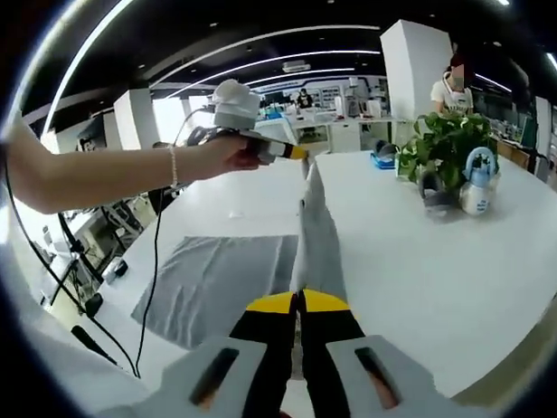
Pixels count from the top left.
Between point x=189, y=323 and point x=141, y=108, the greater distance from the camera belongs to point x=141, y=108.
Of point x=215, y=52 and point x=223, y=251, the one nearer the lens is point x=223, y=251.
From the viewpoint of this photo, point x=423, y=134 is 1.6 feet away.
Between point x=374, y=83 and point x=373, y=104, the nearer to the camera turns out to be point x=373, y=104.
The distance from point x=423, y=134 to point x=141, y=108 is 16.9 feet.
